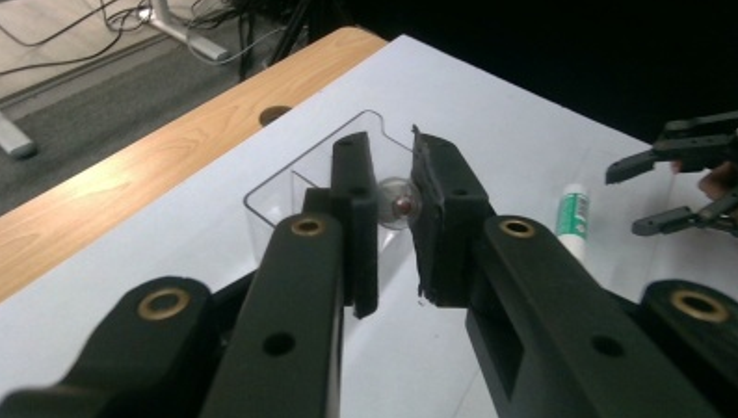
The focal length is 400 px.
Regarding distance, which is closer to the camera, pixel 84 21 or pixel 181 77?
pixel 181 77

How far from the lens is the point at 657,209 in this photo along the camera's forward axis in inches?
16.85

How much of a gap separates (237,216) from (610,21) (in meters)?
1.09

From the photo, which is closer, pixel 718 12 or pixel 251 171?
pixel 251 171

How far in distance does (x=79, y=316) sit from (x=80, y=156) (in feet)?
3.75

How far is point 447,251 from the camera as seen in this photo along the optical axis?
0.09 m

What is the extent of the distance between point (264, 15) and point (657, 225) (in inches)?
73.03

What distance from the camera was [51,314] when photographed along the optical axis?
0.28 meters

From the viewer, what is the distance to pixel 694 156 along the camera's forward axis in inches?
13.42

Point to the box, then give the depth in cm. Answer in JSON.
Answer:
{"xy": [285, 182], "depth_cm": 26.7}

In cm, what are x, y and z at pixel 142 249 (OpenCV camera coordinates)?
(-18.3, 3.3, 32.2)

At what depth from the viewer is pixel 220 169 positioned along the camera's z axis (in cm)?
38.6

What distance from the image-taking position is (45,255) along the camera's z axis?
328 mm

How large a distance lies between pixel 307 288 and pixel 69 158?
1.43m

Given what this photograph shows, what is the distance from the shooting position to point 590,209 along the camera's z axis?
415mm

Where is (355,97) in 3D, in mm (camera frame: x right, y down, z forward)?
(-16, -134, 484)

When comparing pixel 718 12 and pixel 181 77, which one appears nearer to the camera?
pixel 718 12

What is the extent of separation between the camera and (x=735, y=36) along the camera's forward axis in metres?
0.91

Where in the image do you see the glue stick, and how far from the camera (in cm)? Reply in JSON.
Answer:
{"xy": [575, 214], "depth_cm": 37.2}
